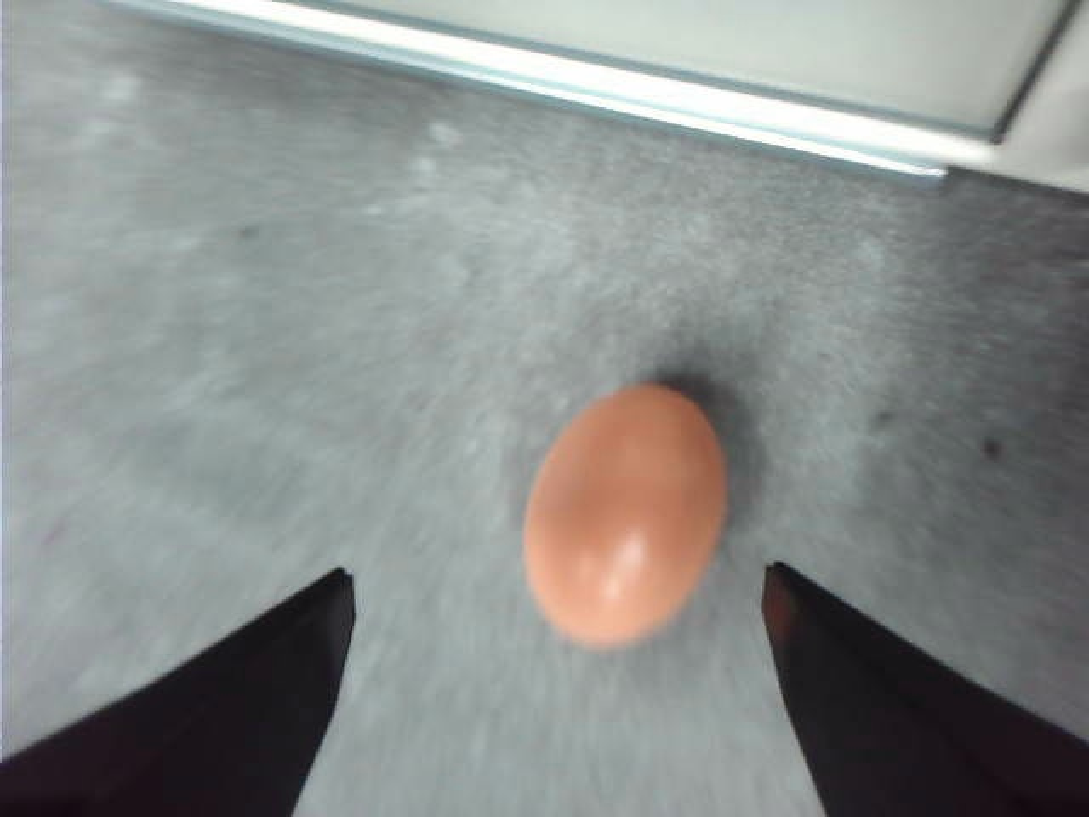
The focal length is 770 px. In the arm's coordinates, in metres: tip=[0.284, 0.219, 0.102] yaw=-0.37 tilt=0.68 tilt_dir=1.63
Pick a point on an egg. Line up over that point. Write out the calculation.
Egg: at (625, 511)
Where the gripper would land: (620, 591)
Gap right in the picture ≈ 0.002 m
Gap up in the picture ≈ 0.017 m
Picture right, in the arm's axes = (cos(yaw), sin(yaw)) = (cos(-0.37), sin(-0.37)) = (0.932, -0.362)
Picture up, in the arm's axes = (-sin(yaw), cos(yaw)) = (0.362, 0.932)
Move = gap right · picture right + gap up · picture up = 0.002 · (0.932, -0.362) + 0.017 · (0.362, 0.932) = (0.008, 0.015) m
Target = tip + move = (0.284, 0.219) + (0.008, 0.015) = (0.292, 0.234) m
Distance to move = √(0.008² + 0.015²) = 0.017 m
Lined up to begin with (within 0.02 m)? 0.017 < 0.02, so yes
